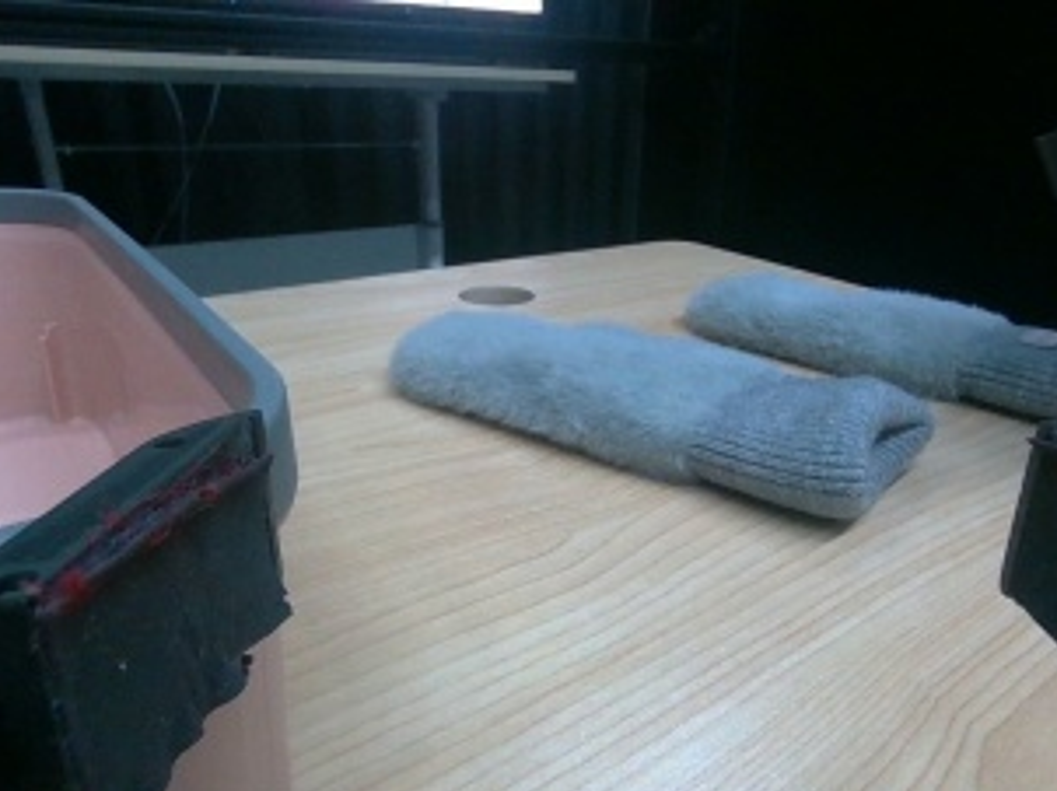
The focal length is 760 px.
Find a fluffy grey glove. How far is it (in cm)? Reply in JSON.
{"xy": [670, 407], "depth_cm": 28.1}
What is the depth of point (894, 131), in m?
0.767
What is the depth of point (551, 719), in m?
0.173
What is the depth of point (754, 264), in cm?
61.7
